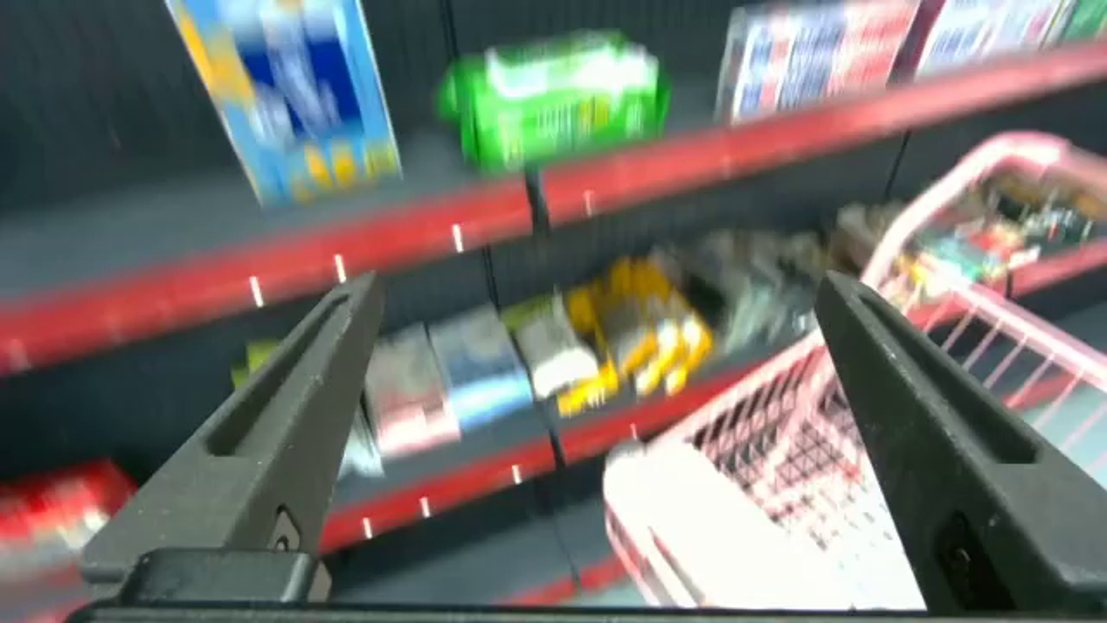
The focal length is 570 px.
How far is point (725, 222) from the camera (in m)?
1.041
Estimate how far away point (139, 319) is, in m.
0.475
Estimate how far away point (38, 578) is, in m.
0.685
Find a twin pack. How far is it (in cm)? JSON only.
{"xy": [279, 51], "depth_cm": 46.1}
